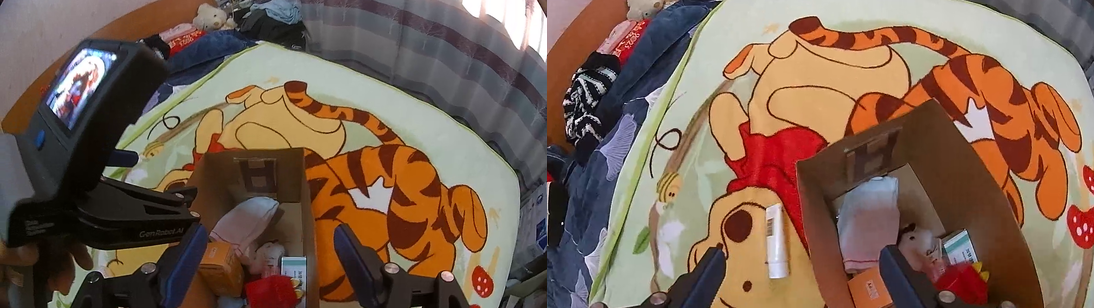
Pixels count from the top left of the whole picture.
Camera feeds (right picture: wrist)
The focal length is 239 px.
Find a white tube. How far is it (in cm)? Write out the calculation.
Pixel: (776, 241)
Endpoints: (771, 205), (778, 279)
Apparent span = √((778 - 771)² + (279 - 205)²) = 74 px
Actual span ≈ 10.9 cm
Depth = focal length × actual span / apparent span = 239 × 10.9 / 74 = 35.2 cm
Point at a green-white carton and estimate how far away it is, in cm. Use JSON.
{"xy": [962, 246], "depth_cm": 22.6}
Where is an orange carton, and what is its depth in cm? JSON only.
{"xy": [873, 298], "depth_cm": 20.4}
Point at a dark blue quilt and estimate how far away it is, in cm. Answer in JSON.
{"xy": [627, 112], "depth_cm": 58.6}
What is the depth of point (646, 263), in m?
0.386
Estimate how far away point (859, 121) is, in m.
0.377
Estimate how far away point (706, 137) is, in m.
0.441
